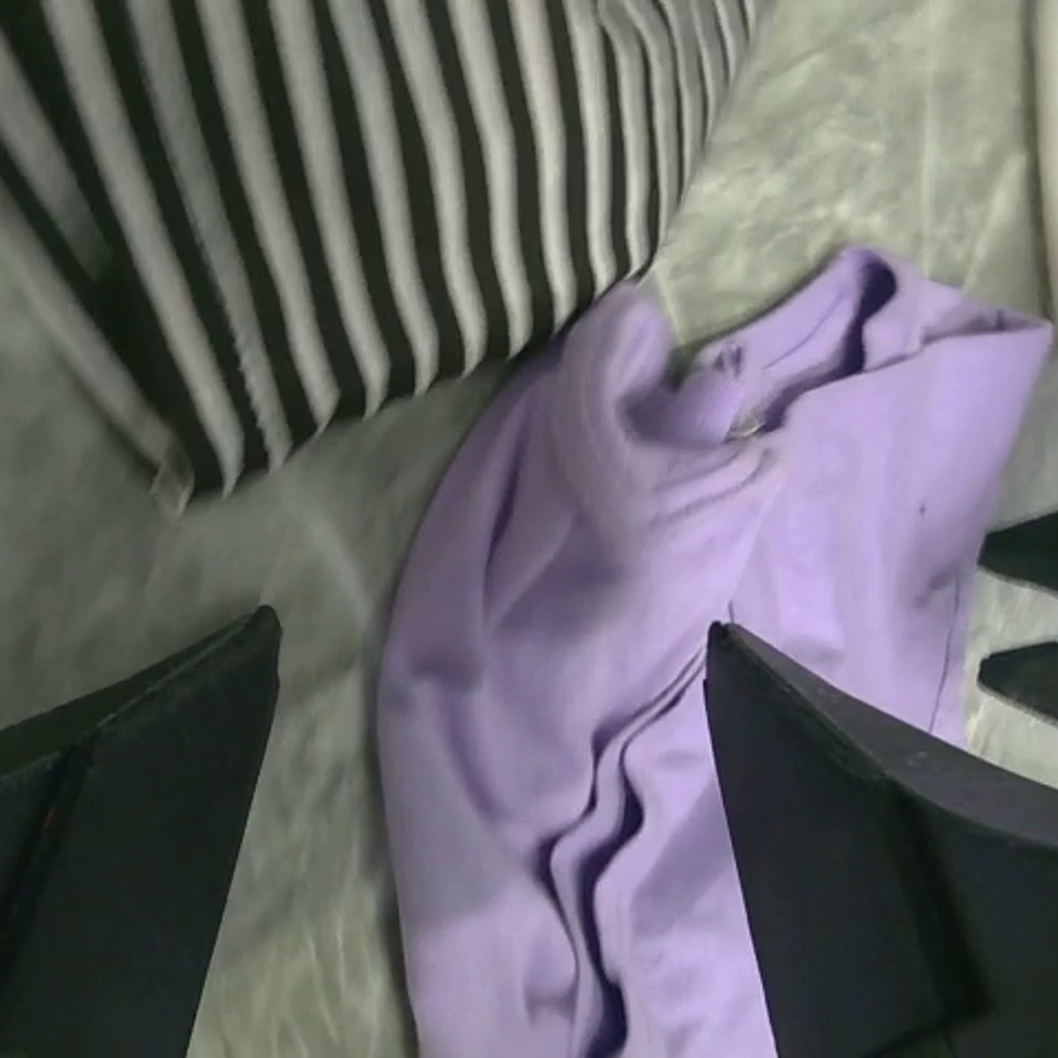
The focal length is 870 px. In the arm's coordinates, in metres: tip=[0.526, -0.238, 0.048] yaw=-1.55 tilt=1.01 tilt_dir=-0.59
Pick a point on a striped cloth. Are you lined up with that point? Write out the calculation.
Striped cloth: at (298, 210)
Going straight down, the gripper lands at: (402, 612)
Error right in the picture ≈ -0.027 m
Error up in the picture ≈ 0.070 m
Picture right, in the arm's axes = (cos(yaw), sin(yaw)) = (cos(-1.55), sin(-1.55)) = (0.021, -1.000)
Picture up, in the arm's axes = (-sin(yaw), cos(yaw)) = (1.000, 0.021)
Move = error right × picture right + error up × picture up = -0.027 × (0.021, -1.000) + 0.070 × (1.000, 0.021) = (0.069, 0.028) m
Target = tip + move = (0.526, -0.238) + (0.069, 0.028) = (0.595, -0.210) m
Length of the move = √(0.069² + 0.028²) = 0.074 m
Lined up (within 0.02 m)? 0.074 ≥ 0.02, so no
